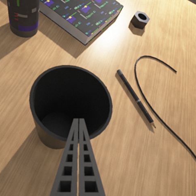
I need to point straight at the nut. How much left/right, how much up/down? [millimetres] Roughly is fine.
Answer: Just 143mm to the right and 43mm up.
Is the pencil right of the gripper or left of it?
Answer: It's right for the pencil.
how much further does the gripper need to advance to be level with the pencil
[millimetres] Roughly is fine.
Answer: The pencil is 167mm ahead.
